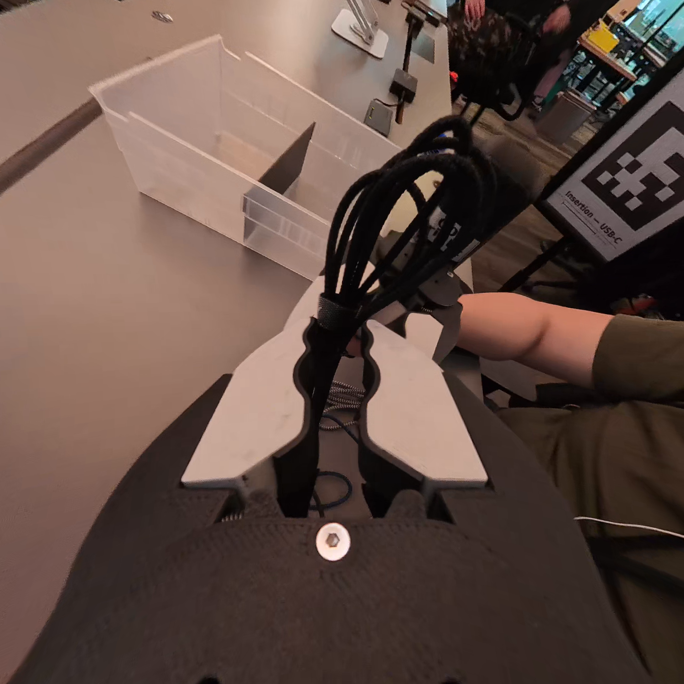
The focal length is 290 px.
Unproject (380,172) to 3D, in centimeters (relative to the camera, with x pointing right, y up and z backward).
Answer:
(1.3, 5.8, -9.8)

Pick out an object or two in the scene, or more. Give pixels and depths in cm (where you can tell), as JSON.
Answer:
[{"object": "clear bin", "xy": [222, 155]}, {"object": "grey worktop", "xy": [111, 333], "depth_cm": 26.3}]

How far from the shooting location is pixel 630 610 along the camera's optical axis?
259 mm

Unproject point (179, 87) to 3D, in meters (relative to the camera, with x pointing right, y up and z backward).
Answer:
(-0.186, 0.292, -0.328)

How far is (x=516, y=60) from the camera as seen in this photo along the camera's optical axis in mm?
1487

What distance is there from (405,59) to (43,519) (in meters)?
1.342

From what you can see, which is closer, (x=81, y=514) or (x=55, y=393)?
(x=81, y=514)

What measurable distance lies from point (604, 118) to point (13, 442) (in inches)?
284.17

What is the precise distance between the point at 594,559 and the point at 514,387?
1.062 ft

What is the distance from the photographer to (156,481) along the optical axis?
0.207 ft

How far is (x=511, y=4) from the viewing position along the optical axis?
1350mm

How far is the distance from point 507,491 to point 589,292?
7.541 feet

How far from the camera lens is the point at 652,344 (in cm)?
33.0

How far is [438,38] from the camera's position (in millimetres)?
1159

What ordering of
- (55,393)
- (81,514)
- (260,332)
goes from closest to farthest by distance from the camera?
(81,514) → (55,393) → (260,332)

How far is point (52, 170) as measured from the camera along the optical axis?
1.023 feet

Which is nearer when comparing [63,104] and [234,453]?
[234,453]

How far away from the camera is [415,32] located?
108.7cm
